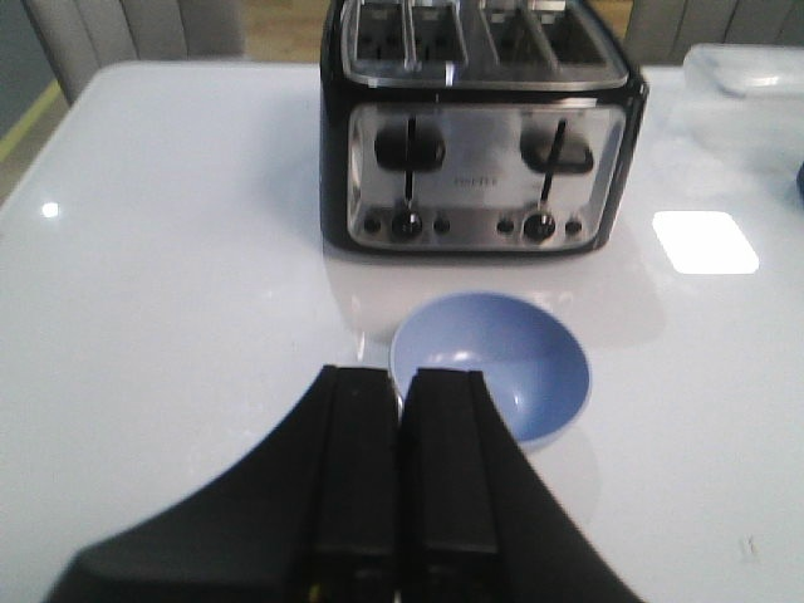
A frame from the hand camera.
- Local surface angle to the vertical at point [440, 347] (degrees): 32
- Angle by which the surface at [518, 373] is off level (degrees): 28
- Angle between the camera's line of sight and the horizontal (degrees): 46
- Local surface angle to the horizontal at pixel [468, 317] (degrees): 65
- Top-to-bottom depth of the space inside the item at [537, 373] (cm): 4.6
